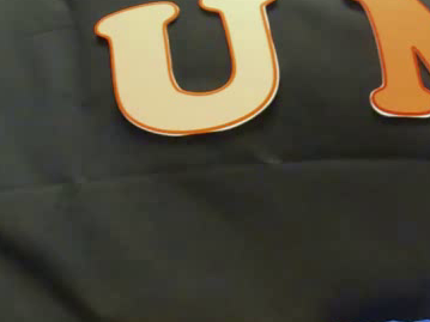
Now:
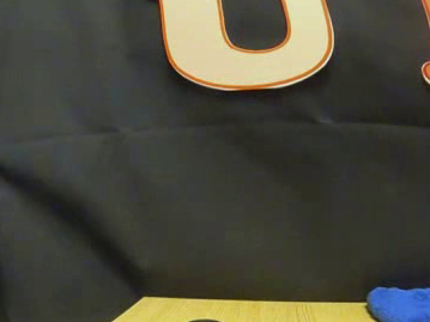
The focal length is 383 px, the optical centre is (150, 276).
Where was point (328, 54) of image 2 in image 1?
[274, 91]
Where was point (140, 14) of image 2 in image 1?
[92, 59]
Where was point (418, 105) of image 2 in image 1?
[367, 136]
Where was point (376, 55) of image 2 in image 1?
[322, 87]
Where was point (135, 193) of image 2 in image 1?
[91, 241]
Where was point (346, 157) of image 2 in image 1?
[295, 196]
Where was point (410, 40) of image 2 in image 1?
[357, 67]
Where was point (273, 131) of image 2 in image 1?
[221, 175]
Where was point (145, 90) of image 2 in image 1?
[98, 138]
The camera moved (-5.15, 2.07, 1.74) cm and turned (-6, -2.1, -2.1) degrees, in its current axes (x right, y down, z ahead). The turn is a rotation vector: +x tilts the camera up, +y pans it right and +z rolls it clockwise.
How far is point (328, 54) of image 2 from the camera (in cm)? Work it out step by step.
In image 1: (274, 91)
Lens distortion: too large to triangulate
Depth: about 46.0 cm
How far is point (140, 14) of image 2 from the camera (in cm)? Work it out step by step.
In image 1: (92, 59)
Lens distortion: too large to triangulate
Depth: about 54.5 cm
